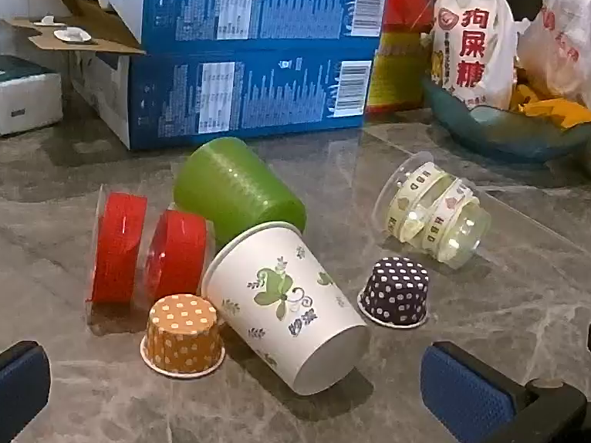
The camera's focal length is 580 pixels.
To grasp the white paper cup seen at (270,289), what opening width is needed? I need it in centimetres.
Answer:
5.6 cm wide.
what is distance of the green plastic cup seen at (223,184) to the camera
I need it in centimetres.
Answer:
40.1 cm.
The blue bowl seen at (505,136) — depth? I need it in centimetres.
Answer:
Looks like 59.8 cm.
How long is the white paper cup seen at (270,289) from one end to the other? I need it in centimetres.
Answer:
Around 9.5 cm long.
